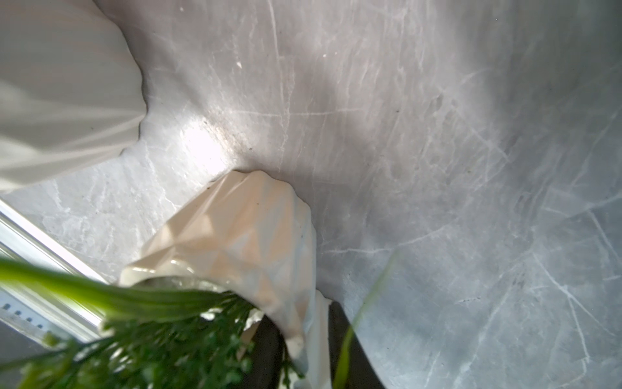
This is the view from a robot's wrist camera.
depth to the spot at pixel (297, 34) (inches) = 4.4
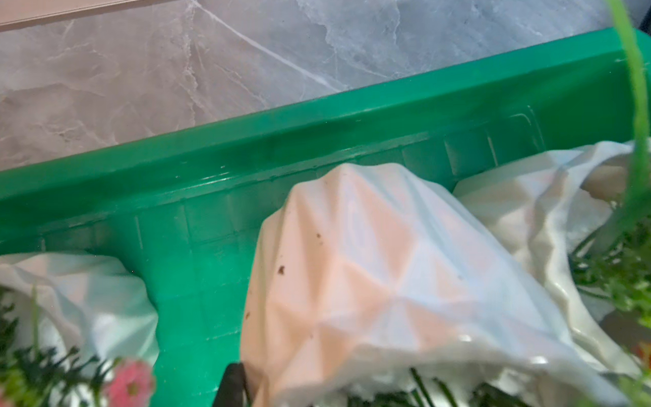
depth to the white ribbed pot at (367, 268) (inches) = 3.3
